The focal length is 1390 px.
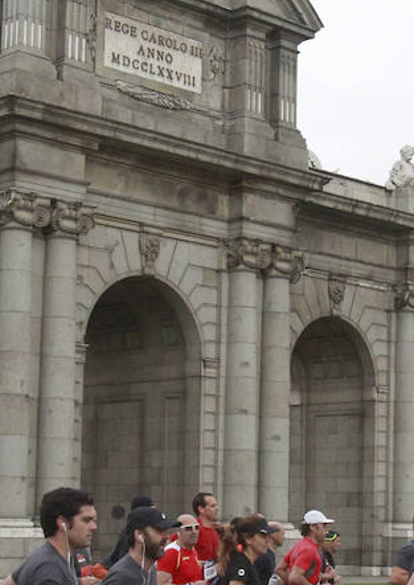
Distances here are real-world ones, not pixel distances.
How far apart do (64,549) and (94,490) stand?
1033 inches

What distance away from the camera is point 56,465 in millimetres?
26845

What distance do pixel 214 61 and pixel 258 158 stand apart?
255 cm

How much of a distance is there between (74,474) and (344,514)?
33.5ft

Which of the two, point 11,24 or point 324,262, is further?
point 324,262

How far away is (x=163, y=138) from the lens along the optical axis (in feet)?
94.3

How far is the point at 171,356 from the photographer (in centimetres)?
3132

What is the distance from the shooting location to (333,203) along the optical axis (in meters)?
33.4

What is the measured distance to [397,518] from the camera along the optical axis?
34852 millimetres

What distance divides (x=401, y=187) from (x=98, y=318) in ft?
30.2

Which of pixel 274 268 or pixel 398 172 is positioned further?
pixel 398 172

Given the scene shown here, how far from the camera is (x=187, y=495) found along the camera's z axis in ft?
99.1

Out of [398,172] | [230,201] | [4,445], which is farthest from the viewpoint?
[398,172]

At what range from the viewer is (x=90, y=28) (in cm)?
2854

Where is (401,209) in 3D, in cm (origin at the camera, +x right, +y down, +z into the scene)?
(506, -214, 3618)

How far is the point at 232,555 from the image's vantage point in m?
11.5

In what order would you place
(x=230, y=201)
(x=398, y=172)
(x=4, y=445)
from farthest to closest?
(x=398, y=172)
(x=230, y=201)
(x=4, y=445)

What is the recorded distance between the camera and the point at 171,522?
339 inches

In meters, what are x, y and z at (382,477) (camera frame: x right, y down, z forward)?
(4.49, 4.71, 35.19)

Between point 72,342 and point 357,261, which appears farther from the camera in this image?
point 357,261

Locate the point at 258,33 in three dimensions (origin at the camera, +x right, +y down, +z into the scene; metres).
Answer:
(1.17, -5.85, 31.80)

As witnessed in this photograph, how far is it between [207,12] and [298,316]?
7560 mm

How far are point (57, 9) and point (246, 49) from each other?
5206 mm
